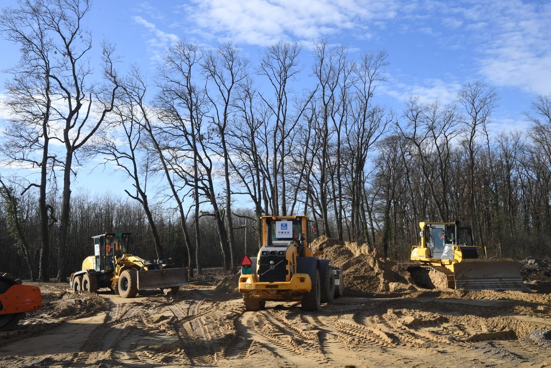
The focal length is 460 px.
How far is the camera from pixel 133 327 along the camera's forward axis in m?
10.2

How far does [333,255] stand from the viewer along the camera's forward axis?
20.4m

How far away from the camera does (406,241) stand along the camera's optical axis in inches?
1865

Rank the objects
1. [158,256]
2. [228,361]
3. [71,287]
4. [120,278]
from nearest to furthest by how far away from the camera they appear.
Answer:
[228,361], [120,278], [71,287], [158,256]

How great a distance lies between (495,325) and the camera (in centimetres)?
896

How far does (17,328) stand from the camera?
1044 centimetres

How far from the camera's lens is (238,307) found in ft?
44.5

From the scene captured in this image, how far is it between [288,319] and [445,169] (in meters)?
32.4

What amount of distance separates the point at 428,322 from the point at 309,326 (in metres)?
2.45

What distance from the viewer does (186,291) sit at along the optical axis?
1967 cm

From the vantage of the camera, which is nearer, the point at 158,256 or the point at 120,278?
the point at 120,278

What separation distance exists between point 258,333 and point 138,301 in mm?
8300

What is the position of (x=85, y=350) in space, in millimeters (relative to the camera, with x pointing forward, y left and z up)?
(7973, 3279, -2866)

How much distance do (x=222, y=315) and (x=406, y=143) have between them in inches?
1274

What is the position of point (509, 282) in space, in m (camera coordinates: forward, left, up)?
(15.95, -8.10, -3.40)

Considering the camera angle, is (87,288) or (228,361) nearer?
(228,361)

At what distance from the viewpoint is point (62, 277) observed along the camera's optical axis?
2791 centimetres

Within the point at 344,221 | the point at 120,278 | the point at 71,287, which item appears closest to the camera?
the point at 120,278

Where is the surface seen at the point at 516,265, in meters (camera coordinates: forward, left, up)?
(16.08, -8.40, -2.84)

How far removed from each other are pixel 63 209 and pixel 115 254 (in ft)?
32.9

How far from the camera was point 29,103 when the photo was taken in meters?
27.5

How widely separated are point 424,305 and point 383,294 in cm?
422

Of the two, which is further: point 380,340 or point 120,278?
point 120,278
